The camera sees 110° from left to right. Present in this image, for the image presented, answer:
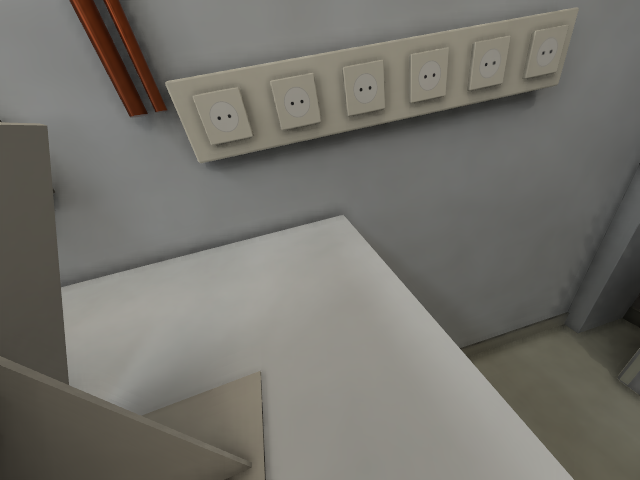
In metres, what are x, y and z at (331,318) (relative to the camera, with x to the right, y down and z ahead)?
(0.016, 0.107, 0.307)

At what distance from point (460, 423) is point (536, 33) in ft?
2.391

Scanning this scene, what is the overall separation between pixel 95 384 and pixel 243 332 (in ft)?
0.613

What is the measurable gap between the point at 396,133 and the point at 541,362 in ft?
4.067

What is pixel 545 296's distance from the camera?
3.343ft

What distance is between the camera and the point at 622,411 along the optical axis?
2.729 ft

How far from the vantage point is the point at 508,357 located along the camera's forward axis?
3.482 feet

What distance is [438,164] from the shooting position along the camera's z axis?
0.620 metres

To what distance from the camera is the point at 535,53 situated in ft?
1.598

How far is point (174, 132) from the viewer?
0.464 m

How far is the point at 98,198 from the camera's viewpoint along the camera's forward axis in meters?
0.488

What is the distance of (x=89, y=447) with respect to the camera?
128 mm

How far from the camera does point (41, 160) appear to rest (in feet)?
0.417

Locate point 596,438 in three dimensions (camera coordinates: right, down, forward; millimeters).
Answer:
(962, 691, 785)

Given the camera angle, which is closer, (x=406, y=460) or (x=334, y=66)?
(x=406, y=460)

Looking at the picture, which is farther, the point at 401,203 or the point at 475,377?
the point at 401,203

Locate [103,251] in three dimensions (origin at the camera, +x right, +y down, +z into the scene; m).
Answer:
(-0.517, 0.027, 0.538)

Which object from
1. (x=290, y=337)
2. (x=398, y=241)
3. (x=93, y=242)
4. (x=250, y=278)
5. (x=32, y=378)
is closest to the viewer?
(x=32, y=378)

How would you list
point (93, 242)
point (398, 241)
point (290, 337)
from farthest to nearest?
point (398, 241) > point (93, 242) > point (290, 337)

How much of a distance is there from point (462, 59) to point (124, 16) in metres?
0.618

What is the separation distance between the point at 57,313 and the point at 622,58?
47.45 inches

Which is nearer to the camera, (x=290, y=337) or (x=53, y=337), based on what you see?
(x=53, y=337)

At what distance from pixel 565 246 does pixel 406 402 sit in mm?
1130
